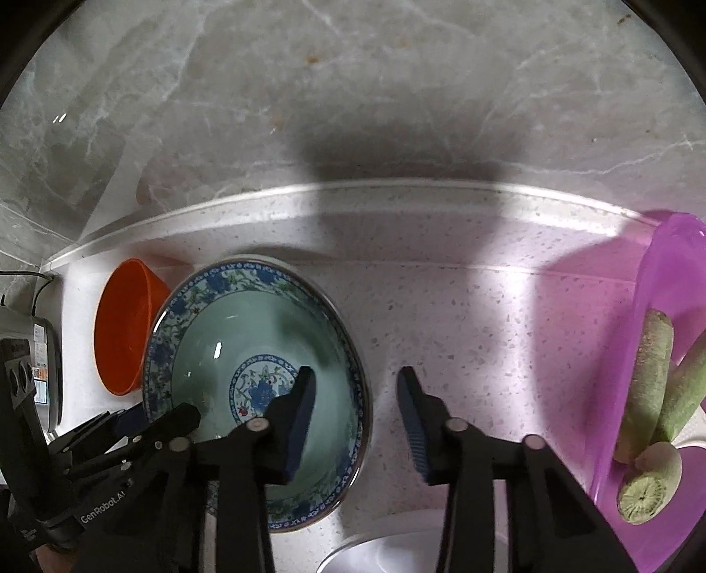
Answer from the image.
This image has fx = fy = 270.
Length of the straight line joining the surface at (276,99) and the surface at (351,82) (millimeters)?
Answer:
31
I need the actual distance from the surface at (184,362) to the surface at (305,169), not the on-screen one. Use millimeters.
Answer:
142
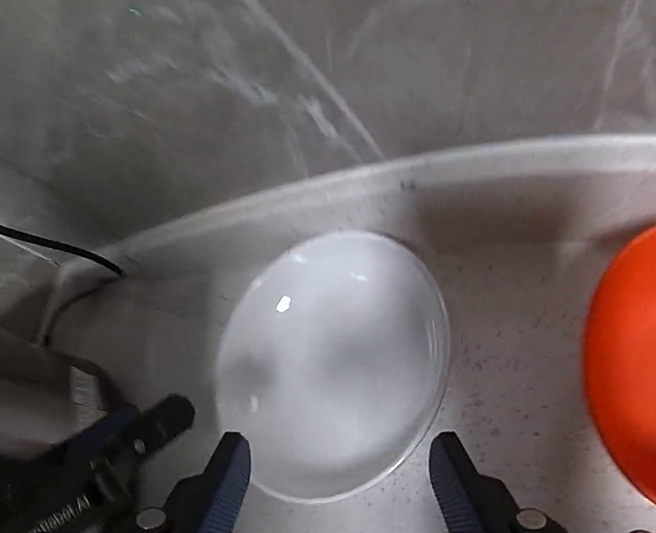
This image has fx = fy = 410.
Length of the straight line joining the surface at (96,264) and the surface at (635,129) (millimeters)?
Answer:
540
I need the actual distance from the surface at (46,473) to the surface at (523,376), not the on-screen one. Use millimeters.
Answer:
229
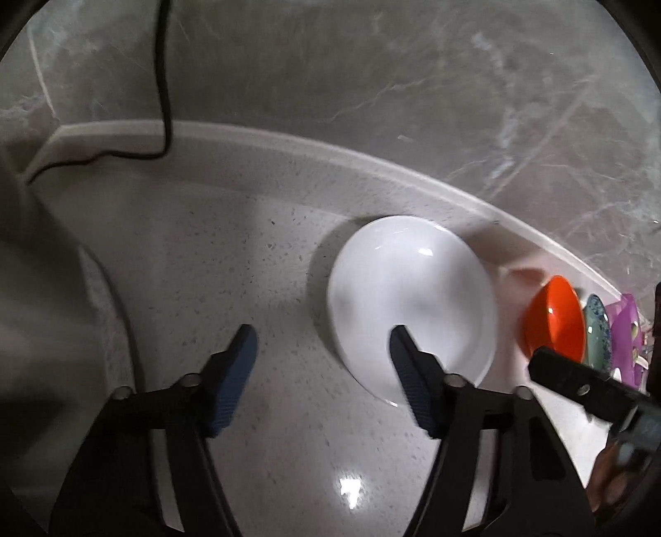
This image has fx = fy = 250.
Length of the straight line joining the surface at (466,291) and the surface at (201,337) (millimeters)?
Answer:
238
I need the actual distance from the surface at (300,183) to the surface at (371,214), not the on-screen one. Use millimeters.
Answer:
69
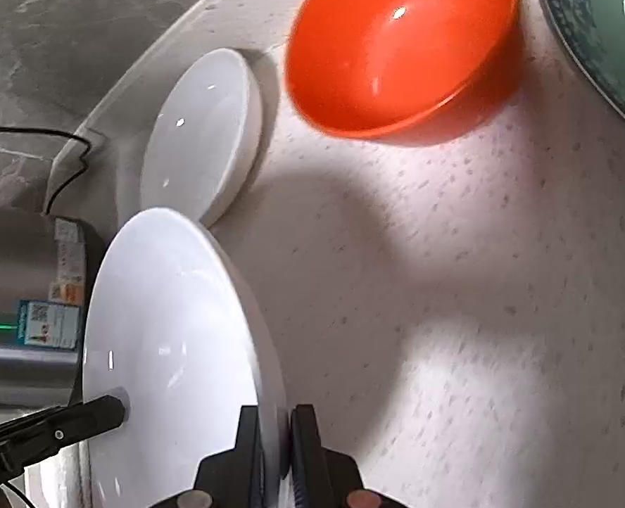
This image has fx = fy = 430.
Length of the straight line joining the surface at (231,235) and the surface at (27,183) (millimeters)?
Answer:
489
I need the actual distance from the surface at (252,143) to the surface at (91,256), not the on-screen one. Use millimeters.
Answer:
255
